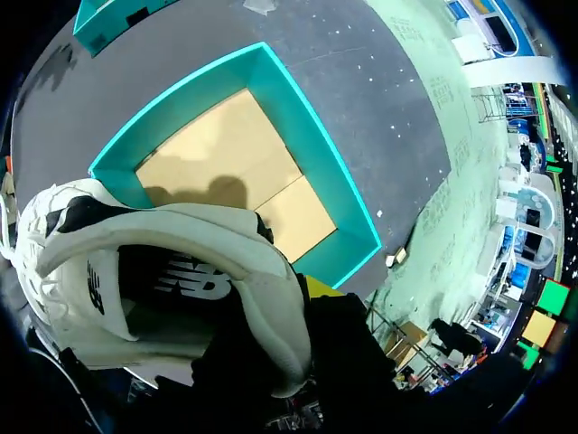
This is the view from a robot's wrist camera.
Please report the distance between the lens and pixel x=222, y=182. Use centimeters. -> Its depth is about 33.0 centimeters.
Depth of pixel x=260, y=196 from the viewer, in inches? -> The depth is 14.0 inches.
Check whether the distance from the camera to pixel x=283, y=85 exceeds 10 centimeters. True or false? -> True
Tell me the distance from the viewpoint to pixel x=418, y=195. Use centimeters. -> Estimated at 148.8 centimeters.
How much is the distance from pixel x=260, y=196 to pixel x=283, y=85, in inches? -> 8.0 inches
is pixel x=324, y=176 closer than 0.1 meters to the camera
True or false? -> False
